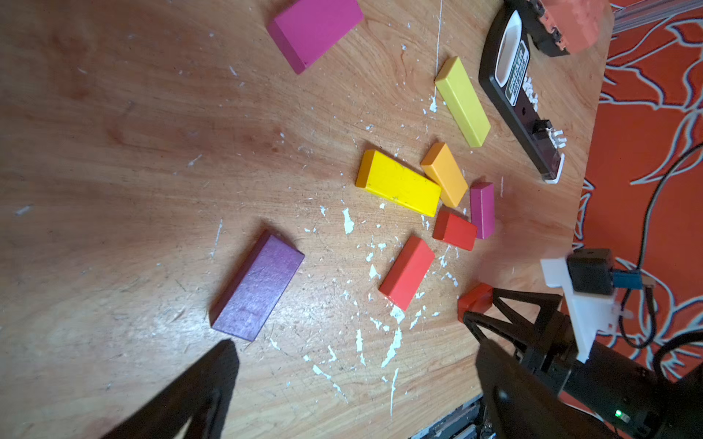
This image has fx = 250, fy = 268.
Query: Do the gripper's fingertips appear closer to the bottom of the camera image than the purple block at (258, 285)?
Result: Yes.
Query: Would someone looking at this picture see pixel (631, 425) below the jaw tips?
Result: Yes.
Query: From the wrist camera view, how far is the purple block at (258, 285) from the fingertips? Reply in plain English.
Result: The purple block at (258, 285) sits 8.1 centimeters from the gripper's fingertips.
